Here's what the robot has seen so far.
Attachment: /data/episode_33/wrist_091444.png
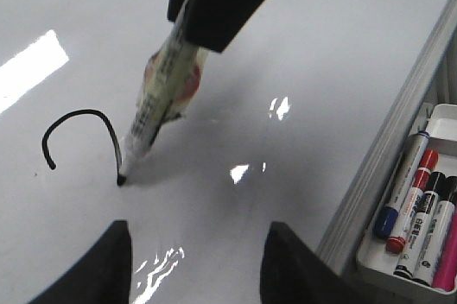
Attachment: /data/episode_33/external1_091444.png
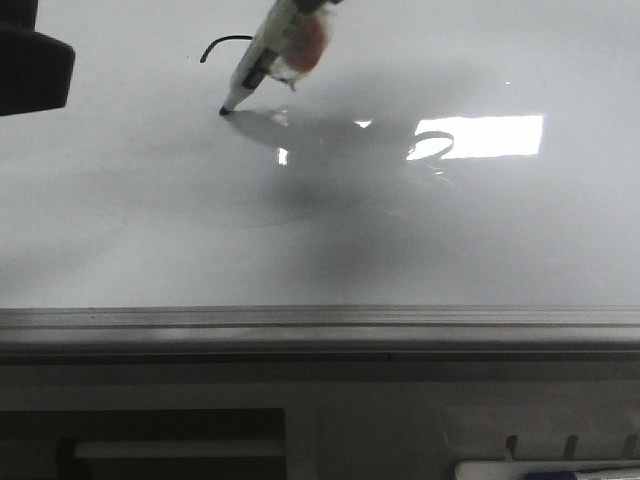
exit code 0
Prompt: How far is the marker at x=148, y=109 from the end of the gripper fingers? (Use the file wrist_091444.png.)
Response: roughly 10.6 centimeters

